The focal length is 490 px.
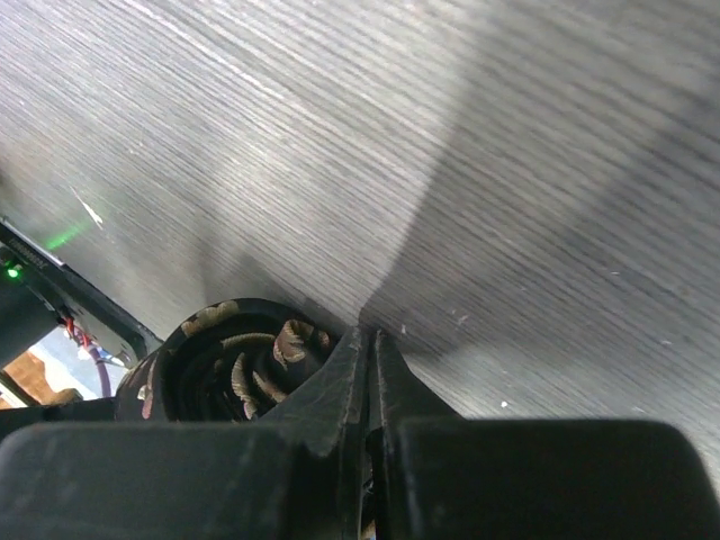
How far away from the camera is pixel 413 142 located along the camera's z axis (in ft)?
0.309

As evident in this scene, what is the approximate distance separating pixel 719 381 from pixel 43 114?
225mm

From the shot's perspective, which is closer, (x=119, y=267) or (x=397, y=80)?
(x=397, y=80)

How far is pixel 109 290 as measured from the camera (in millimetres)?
303

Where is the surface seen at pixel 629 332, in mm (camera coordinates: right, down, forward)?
(53, 12, 93)

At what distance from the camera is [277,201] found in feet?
0.439

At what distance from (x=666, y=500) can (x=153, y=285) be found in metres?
0.248

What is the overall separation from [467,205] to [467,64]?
28mm

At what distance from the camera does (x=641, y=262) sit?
0.082 metres

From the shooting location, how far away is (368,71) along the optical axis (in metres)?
0.089

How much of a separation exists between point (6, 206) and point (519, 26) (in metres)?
0.345

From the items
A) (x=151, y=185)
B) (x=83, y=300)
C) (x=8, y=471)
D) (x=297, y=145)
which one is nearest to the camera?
(x=8, y=471)

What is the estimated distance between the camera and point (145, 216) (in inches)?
7.64

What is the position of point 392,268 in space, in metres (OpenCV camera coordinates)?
(0.008, 0.000, 0.124)

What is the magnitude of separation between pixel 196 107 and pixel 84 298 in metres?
0.252

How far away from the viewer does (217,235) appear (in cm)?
16.8

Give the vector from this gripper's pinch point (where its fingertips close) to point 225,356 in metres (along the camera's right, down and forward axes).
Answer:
(-0.046, 0.008, 0.008)

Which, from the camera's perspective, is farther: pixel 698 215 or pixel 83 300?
pixel 83 300

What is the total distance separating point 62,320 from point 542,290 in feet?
1.191

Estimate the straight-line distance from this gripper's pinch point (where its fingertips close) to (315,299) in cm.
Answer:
2.1

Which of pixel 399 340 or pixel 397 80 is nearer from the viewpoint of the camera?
pixel 397 80

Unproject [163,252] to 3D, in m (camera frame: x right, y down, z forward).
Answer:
(-0.083, -0.007, 0.208)

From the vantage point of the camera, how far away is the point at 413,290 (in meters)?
0.125

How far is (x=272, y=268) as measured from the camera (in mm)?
161

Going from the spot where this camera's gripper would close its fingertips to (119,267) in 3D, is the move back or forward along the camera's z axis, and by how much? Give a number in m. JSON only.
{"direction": "forward", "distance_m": 0.109}

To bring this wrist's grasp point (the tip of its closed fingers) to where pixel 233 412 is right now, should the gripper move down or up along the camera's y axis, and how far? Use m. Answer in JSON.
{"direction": "down", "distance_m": 0.025}

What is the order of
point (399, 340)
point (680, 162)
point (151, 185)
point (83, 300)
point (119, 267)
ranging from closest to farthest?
point (680, 162)
point (399, 340)
point (151, 185)
point (119, 267)
point (83, 300)
